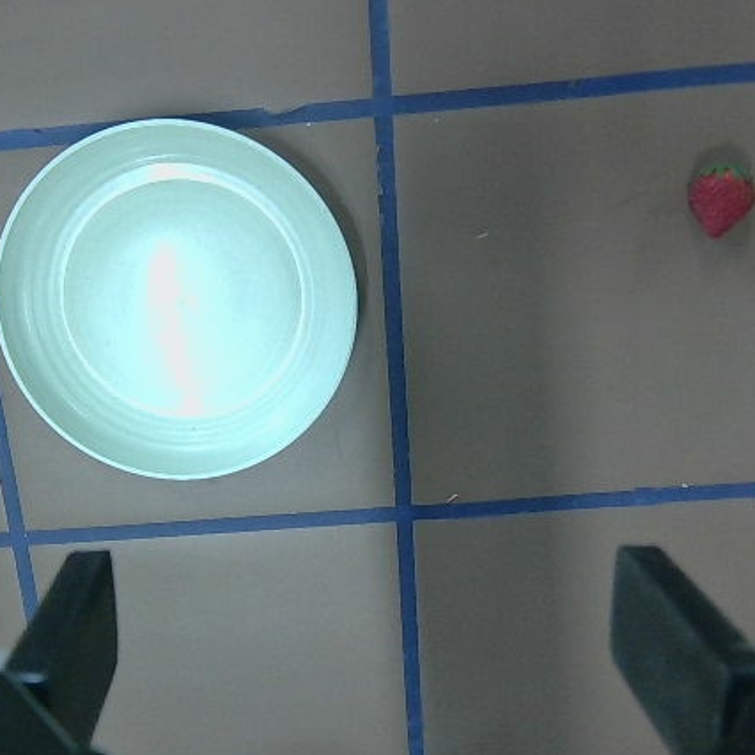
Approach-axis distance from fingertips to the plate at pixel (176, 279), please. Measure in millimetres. In the gripper's forward direction, the gap from the tips to the plate measures 311 mm.
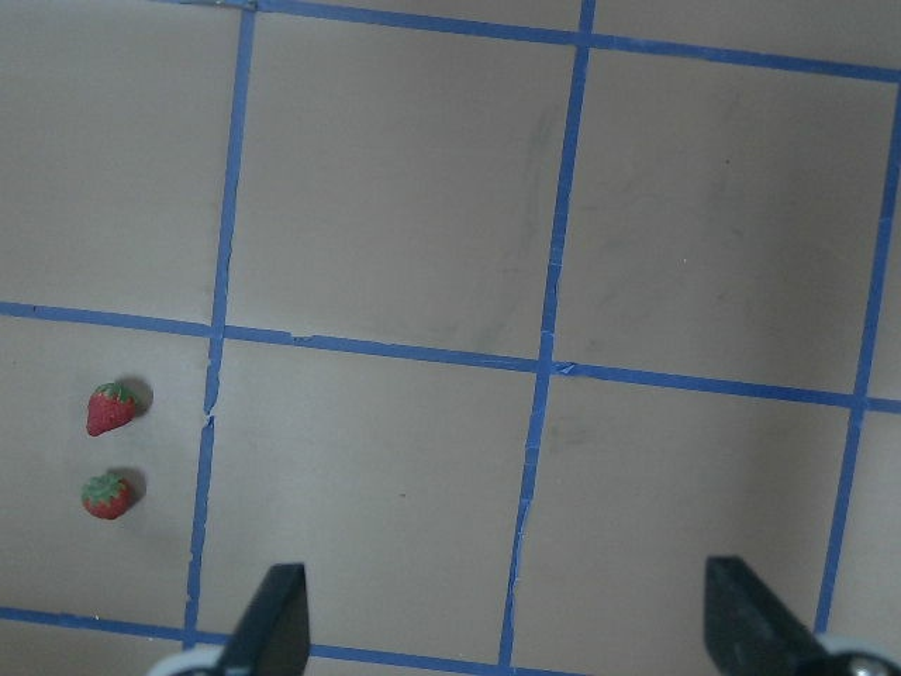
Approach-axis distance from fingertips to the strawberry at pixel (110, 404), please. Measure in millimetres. In the gripper's forward direction, the gap from the tips to the strawberry at pixel (110, 404) measures 296 mm.
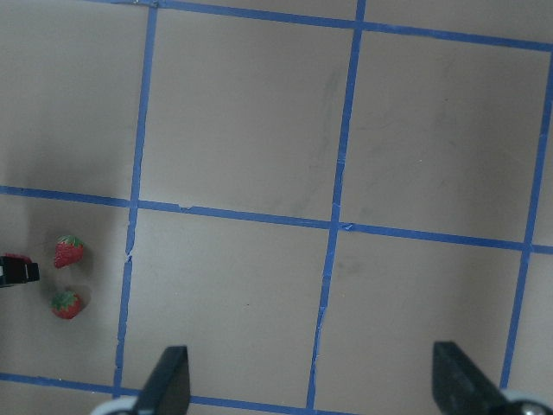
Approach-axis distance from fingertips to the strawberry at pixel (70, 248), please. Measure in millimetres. In the gripper's forward direction, the gap from the tips to the strawberry at pixel (70, 248) measures 298 mm.
